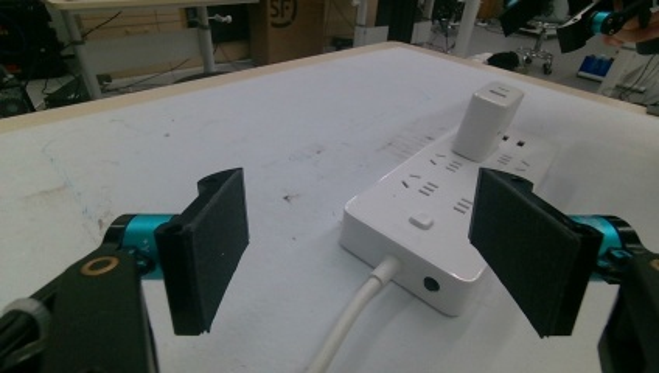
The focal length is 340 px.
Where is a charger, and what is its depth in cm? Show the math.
Location: (488, 120)
Opposite edges: (467, 157), (504, 84)
Apparent size = √((504 - 467)² + (157 - 84)²) = 82 px
Physical size ≈ 6.3 cm
Distance from the camera = focal length × physical size / apparent size = 340 × 6.3 / 82 = 26.1 cm
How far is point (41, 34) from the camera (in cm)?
200.8
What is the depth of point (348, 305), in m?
0.17
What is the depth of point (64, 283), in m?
0.06
